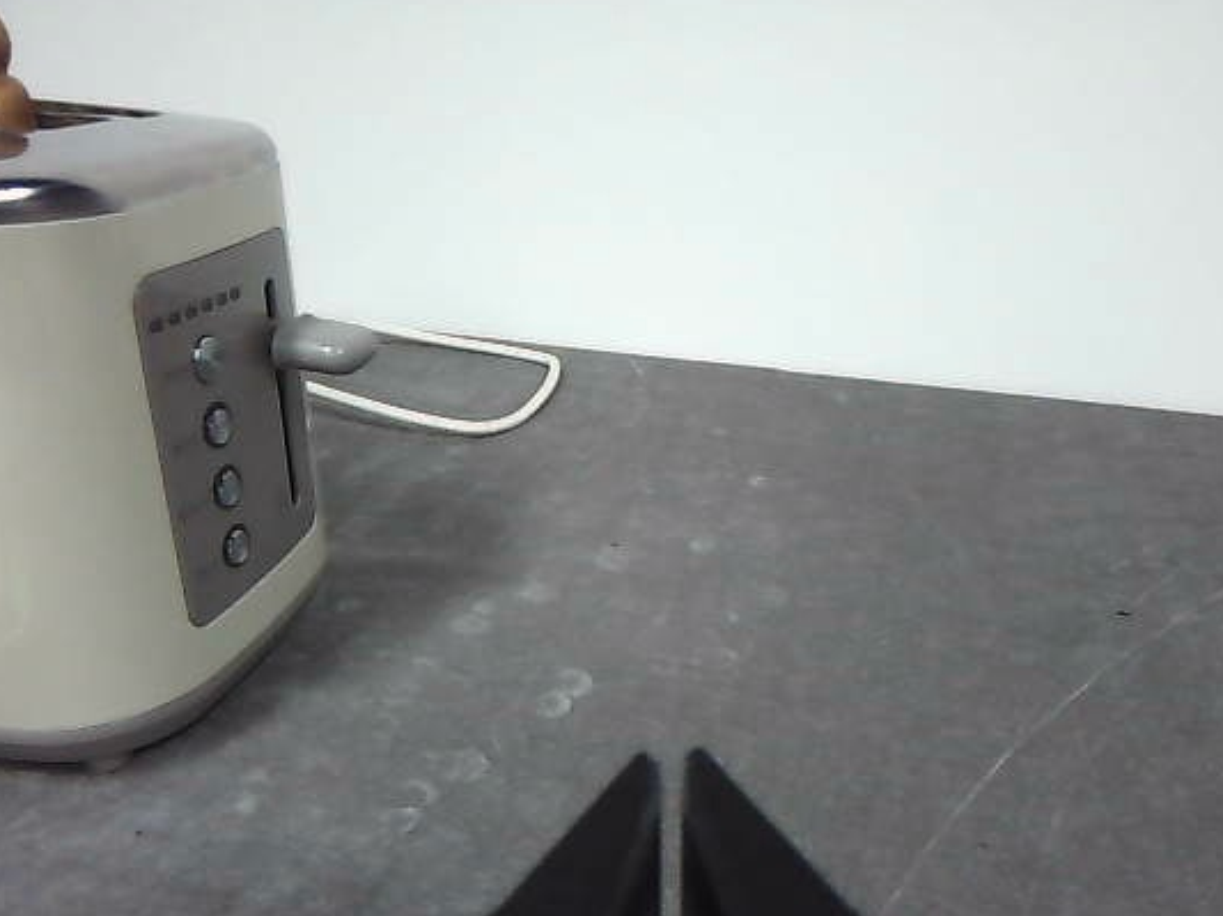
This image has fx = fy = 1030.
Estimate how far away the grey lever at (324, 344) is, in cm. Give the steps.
Real size ≈ 3.2 cm
Opposite edges: (271, 339), (374, 350)
Size in pixels = √((374 - 271)² + (350 - 339)²) = 104 px
Distance from the camera = focal length · real size / size in pixels = 1030 · 3.2 / 104 = 31.7 cm
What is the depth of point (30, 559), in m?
0.285
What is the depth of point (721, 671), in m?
0.401
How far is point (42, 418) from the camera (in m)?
0.271
